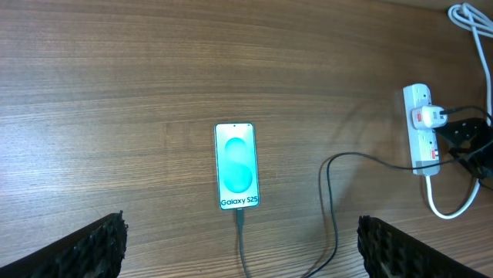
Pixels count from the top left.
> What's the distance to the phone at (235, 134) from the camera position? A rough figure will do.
17 in
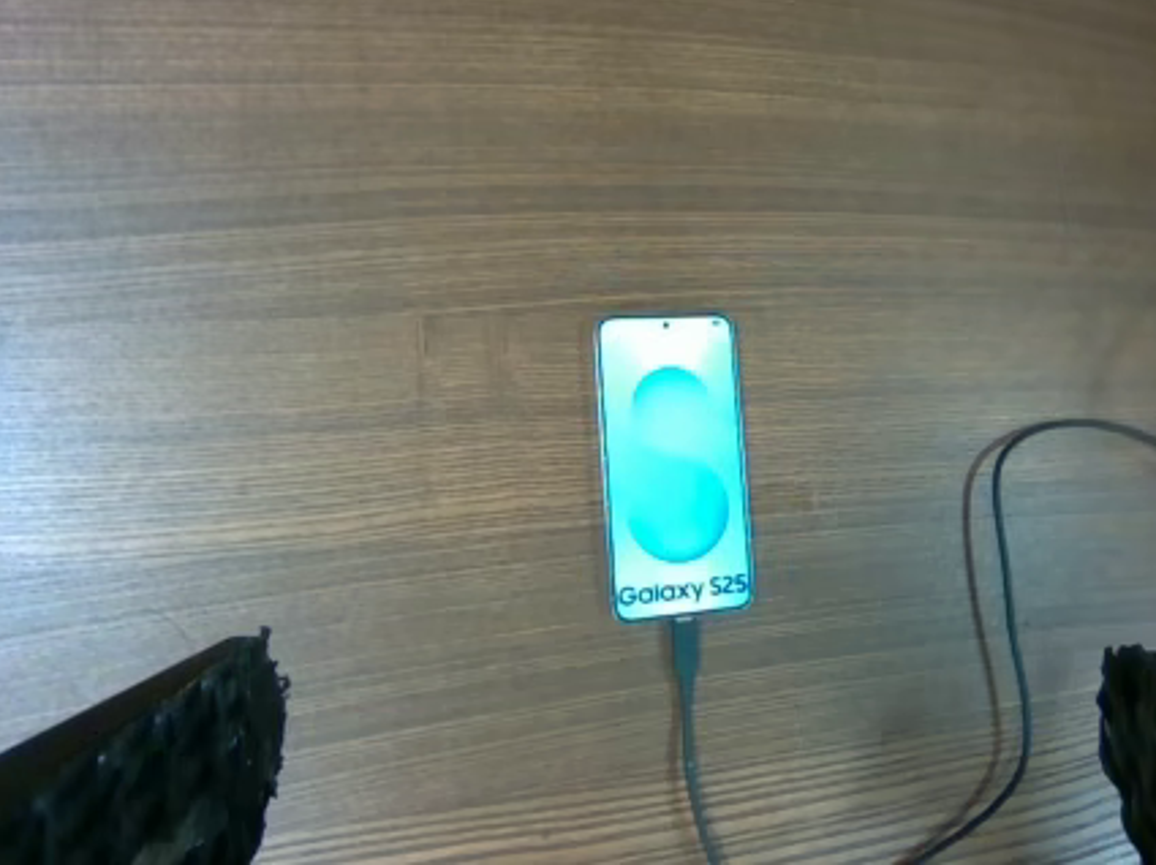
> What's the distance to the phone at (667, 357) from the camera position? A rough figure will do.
17 in
